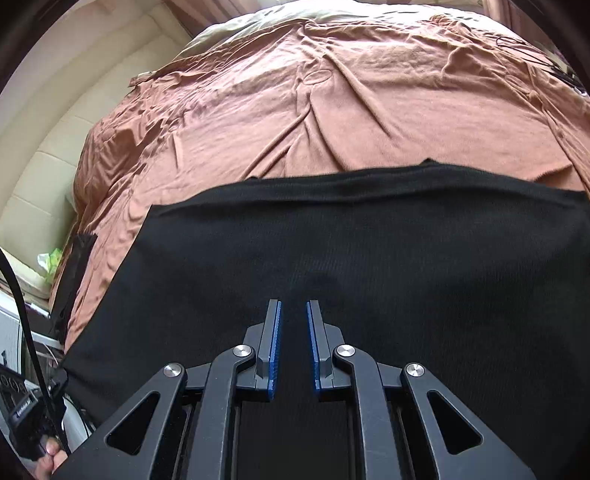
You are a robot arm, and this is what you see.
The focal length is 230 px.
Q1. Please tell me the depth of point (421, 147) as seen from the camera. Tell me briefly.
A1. The depth is 18.2 centimetres.

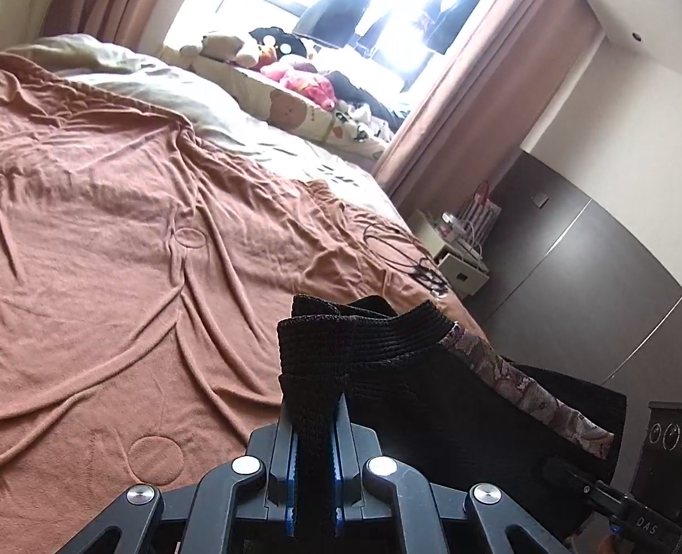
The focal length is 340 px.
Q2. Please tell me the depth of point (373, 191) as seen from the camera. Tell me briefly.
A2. The depth is 138.1 centimetres.

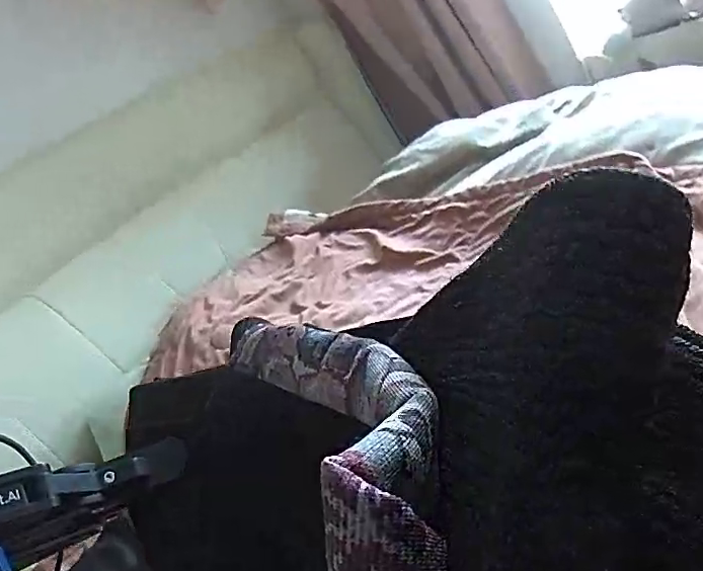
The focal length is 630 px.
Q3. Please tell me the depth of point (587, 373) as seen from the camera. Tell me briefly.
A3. The depth is 6.7 centimetres.

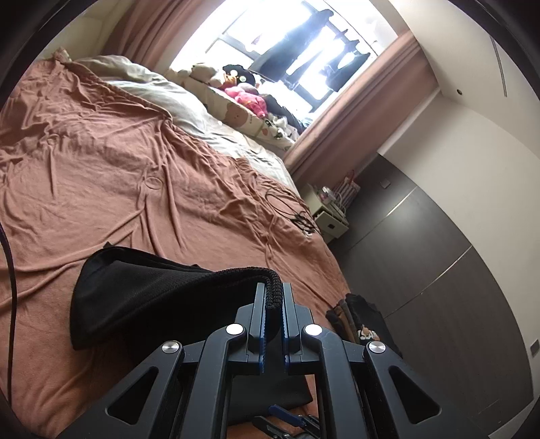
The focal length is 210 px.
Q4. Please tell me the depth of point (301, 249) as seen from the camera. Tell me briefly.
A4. The depth is 78.4 centimetres.

